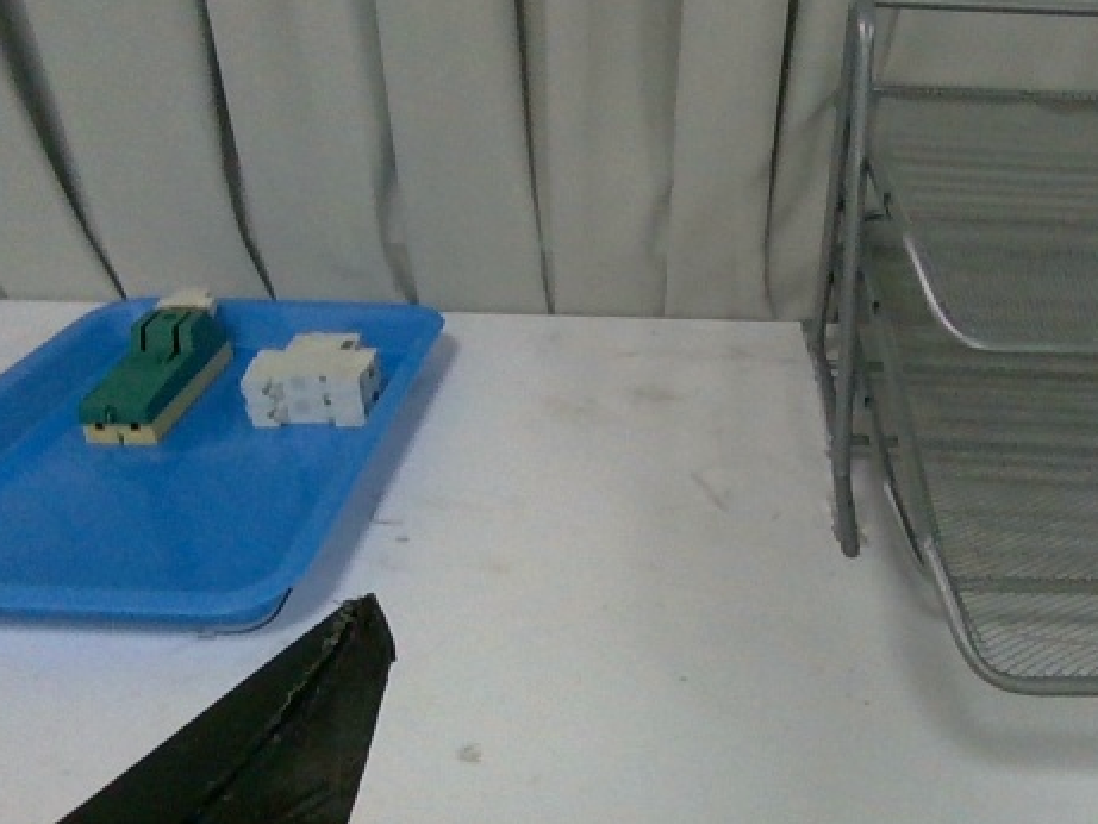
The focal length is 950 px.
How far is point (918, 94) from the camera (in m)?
0.636
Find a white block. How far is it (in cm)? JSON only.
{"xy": [310, 384], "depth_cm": 59.7}
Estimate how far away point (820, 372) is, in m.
0.668
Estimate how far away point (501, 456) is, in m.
0.587
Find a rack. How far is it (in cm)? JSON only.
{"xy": [858, 253], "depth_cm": 51.2}
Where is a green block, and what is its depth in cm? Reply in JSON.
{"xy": [153, 367], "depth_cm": 62.1}
